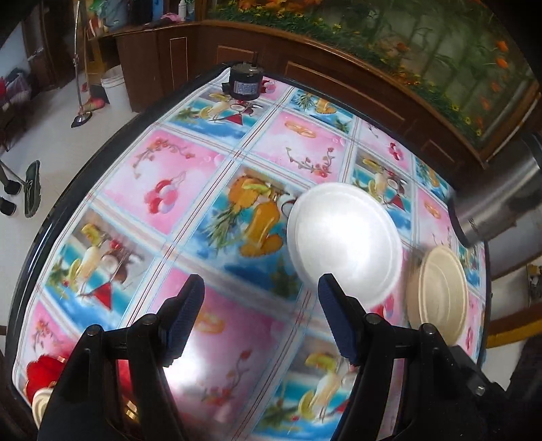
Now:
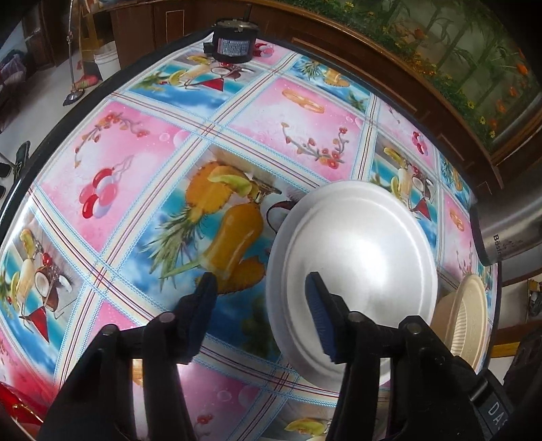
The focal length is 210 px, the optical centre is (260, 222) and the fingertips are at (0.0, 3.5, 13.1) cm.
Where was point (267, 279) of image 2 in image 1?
[285, 247]
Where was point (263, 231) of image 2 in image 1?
[280, 218]
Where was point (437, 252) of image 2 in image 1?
[412, 235]
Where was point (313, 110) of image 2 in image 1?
[308, 136]
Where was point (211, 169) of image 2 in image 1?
[243, 181]
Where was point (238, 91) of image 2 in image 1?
[254, 125]
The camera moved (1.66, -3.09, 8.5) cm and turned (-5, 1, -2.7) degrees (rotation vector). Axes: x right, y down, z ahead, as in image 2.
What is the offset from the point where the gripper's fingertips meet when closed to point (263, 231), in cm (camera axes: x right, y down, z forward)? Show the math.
In image 1: (280, 218)
Lens distortion: small
Without the rotation = (280, 218) rotated by (5, -1, 2.7) degrees = (277, 200)
Shift in y = 200 − 231 = -31 px
Pixels from centre = 200 − 222 = -22 px
Depth = (focal length × move down − pixels from centre × move ahead) ÷ shift = (210 × (-3.09) − (-22) × 8.5) ÷ (-31) = (-648.9 − (-187)) ÷ (-31) = -461.9 ÷ (-31) = 14.9 cm
Right of the camera = (x − centre x) × depth ÷ focal length = (263 − 260) × 14.9 ÷ 210 = 0.2 cm
Down from the camera = (y − centre y) × depth ÷ focal length = (231 − 222) × 14.9 ÷ 210 = 0.6 cm
Offset = (right, down, depth) − fingertips = (0.2, 0.6, 14.9) − (0.0, 3.5, 13.1) = (0.2, -2.9, 1.8) cm
Would the fingertips close on that exact spot? no
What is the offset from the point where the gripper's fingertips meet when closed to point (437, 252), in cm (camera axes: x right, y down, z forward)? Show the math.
In image 1: (412, 235)
Lens distortion: too large to triangulate
Estimated depth ≈ 18.3 cm
Right of the camera ≈ 21.3 cm
Down from the camera ≈ 3.7 cm
Offset = (right, down, depth) − fingertips = (21.3, 3.7, 18.3) − (0.0, 3.5, 13.1) = (21.3, 0.2, 5.2) cm
Would the fingertips close on that exact spot? no
